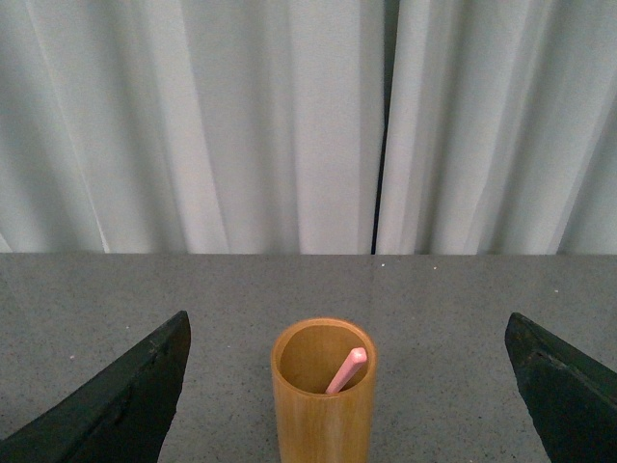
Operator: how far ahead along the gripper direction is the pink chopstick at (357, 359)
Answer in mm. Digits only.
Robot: 64
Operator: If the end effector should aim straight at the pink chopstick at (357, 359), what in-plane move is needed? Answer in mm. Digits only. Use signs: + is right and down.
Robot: (17, 84)
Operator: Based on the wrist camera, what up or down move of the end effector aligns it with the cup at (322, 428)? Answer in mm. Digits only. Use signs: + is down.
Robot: 182
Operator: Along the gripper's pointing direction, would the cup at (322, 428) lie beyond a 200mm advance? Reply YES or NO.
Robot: NO
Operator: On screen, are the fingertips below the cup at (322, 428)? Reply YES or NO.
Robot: NO
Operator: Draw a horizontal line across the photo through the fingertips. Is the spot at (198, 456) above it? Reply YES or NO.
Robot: NO
